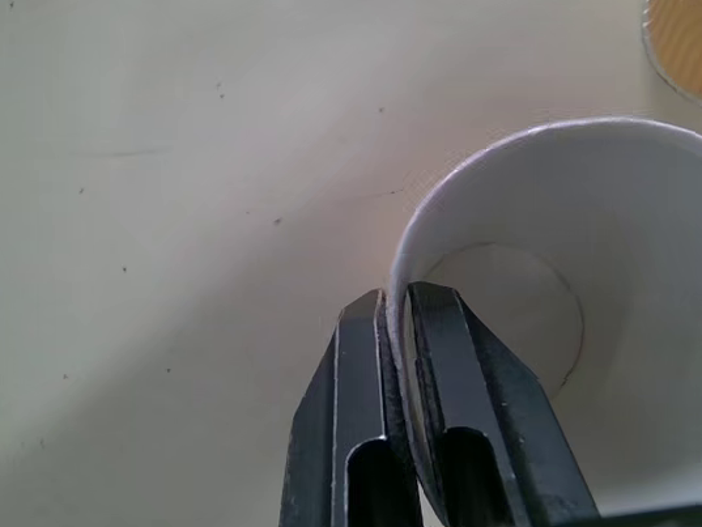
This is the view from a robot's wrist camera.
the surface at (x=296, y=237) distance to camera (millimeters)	147
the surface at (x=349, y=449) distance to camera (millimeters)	62
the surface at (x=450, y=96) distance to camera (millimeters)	152
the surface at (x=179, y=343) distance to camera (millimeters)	143
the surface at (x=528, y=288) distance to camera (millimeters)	130
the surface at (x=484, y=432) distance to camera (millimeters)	62
